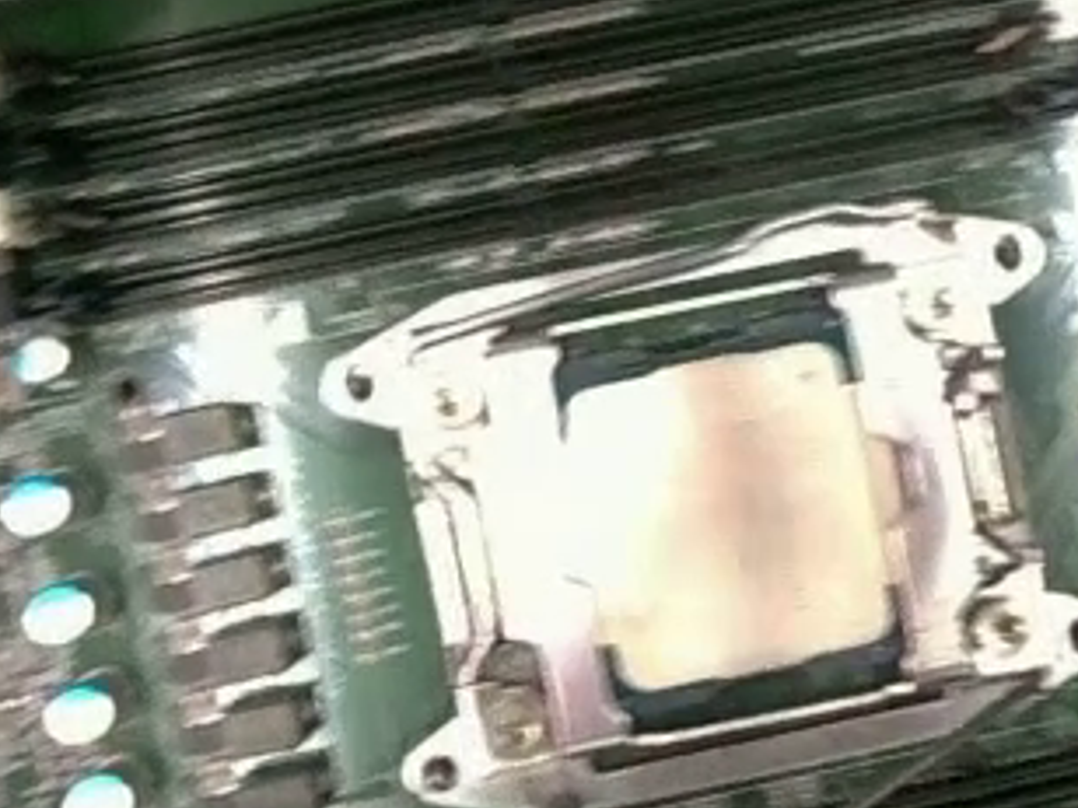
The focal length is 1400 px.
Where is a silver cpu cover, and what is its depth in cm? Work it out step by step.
Pixel: (778, 501)
Edges: (668, 253), (779, 770)
Size in pixels = √((779 - 668)² + (770 - 253)²) = 529 px
Actual size ≈ 7.5 cm
Distance = focal length × actual size / size in pixels = 1400 × 7.5 / 529 = 19.8 cm
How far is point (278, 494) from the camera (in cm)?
19.5
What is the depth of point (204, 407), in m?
0.190
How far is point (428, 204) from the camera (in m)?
0.196
